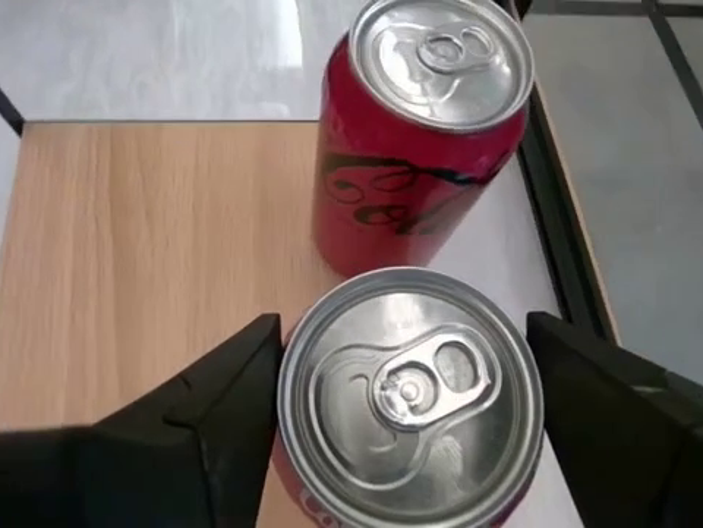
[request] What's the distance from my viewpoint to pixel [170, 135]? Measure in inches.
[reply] 10 in
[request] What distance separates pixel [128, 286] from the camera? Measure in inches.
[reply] 9 in
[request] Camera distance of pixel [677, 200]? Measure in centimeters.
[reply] 129 cm
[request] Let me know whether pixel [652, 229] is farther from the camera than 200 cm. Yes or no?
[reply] no
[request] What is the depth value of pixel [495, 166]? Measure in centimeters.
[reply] 15 cm
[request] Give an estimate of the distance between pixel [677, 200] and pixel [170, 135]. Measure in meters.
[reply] 1.44 m
